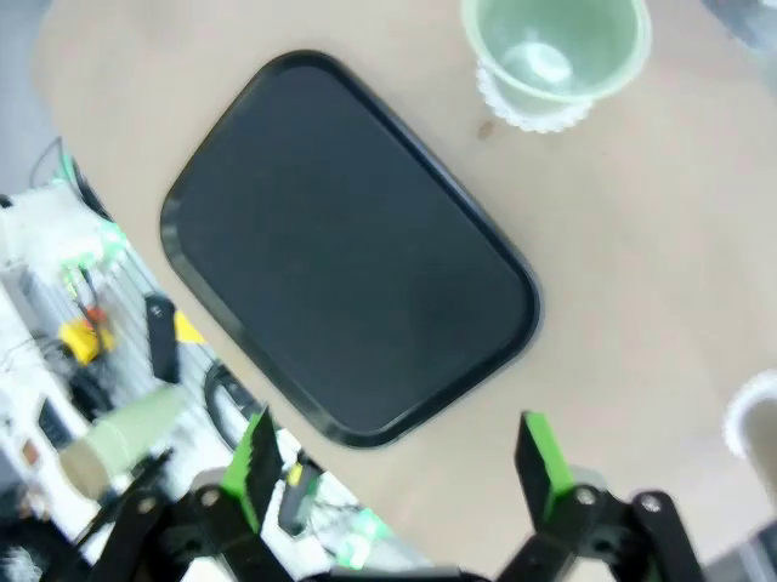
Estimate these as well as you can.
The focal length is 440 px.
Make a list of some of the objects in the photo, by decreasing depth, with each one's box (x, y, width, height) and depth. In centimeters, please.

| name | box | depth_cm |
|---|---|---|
| black remote control | [146, 295, 34, 88] | 64.4 |
| yellow plastic object | [58, 320, 57, 45] | 63.4 |
| yellow plastic object | [287, 463, 15, 24] | 62.7 |
| yellow plastic object | [174, 310, 31, 34] | 62.5 |
| green cylindrical container | [59, 387, 128, 113] | 54.7 |
| black tray | [160, 51, 380, 396] | 38.3 |
| white lace coaster | [476, 63, 116, 70] | 30.6 |

